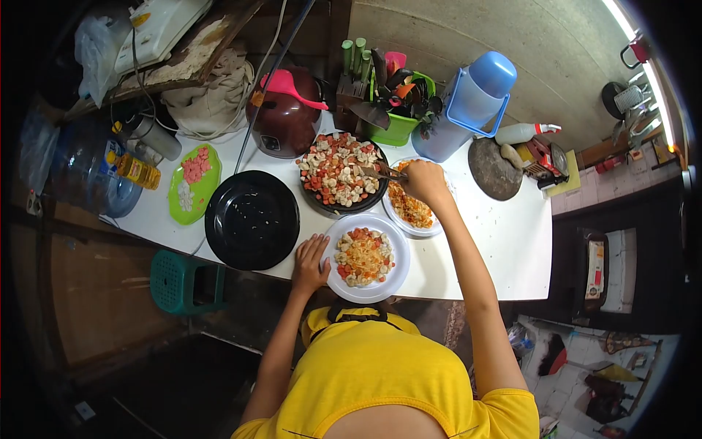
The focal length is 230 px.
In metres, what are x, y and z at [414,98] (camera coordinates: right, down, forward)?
(0.138, -0.285, 0.447)

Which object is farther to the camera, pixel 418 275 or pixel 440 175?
pixel 418 275

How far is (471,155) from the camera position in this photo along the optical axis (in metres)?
0.643

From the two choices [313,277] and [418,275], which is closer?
[313,277]

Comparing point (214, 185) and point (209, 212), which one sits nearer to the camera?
point (209, 212)

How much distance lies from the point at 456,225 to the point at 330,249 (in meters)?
0.311

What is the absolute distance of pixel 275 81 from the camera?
403mm

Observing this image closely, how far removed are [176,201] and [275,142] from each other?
1.194 feet

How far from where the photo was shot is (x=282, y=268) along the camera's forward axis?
53.2 centimetres

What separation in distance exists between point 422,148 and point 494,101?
0.878 ft

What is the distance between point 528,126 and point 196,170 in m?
0.988

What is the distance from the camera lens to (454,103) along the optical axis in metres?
0.386

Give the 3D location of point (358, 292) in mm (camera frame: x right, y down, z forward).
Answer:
(9, 169, 528)

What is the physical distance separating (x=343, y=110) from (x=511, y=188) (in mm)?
580

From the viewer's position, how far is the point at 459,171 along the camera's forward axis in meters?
0.647

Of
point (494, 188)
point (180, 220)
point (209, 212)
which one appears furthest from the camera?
point (494, 188)

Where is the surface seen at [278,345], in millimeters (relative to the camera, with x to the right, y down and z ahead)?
(-144, 231, 361)

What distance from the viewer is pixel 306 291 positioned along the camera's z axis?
48.3 cm

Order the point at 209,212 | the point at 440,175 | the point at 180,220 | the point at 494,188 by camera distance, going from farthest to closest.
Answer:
the point at 494,188
the point at 180,220
the point at 209,212
the point at 440,175

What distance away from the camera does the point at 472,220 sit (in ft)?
2.032

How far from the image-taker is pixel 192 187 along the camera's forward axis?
0.528 m

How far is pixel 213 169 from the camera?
54.0 cm

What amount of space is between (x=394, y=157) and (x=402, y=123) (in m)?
0.101
